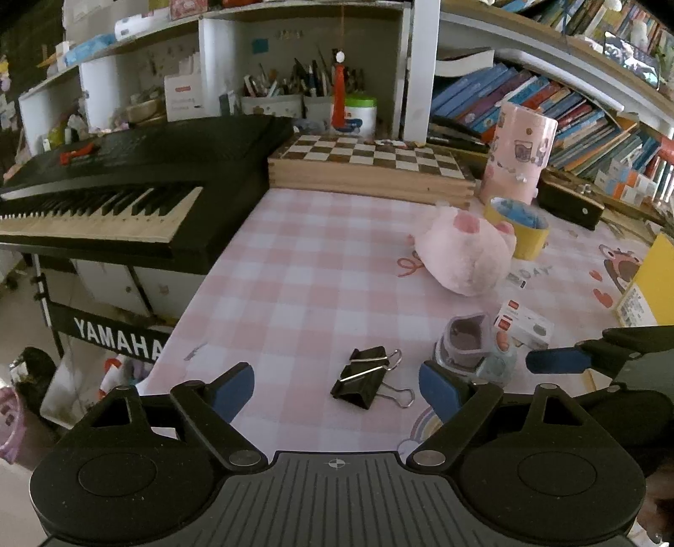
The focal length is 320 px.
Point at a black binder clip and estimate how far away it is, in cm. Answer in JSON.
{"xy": [365, 377], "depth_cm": 19.9}
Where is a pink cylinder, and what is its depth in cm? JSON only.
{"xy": [520, 156], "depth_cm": 34.8}
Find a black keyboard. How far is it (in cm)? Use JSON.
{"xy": [105, 198], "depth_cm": 39.1}
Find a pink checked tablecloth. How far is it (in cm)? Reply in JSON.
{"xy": [320, 269], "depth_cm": 29.9}
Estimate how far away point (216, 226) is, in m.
0.329
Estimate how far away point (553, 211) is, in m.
0.432
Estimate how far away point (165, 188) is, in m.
0.395
